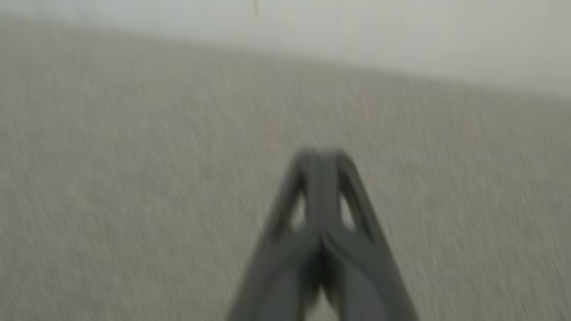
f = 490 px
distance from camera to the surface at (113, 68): 434 mm
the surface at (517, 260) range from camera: 279 mm
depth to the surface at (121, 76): 417 mm
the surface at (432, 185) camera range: 323 mm
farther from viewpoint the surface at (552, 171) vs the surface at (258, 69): The surface at (258, 69)
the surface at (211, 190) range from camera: 311 mm
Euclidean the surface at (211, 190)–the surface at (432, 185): 143 mm
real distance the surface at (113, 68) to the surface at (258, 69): 126 mm
